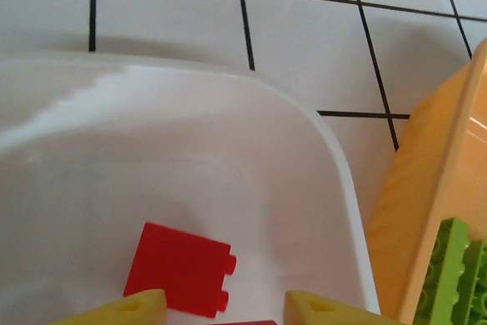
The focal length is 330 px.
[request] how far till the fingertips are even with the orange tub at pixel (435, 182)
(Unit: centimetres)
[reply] 6.4
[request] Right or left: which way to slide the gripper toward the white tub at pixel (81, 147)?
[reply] left
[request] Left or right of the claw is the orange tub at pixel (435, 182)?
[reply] right
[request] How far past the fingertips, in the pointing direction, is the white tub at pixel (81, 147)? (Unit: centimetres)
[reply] 8.6
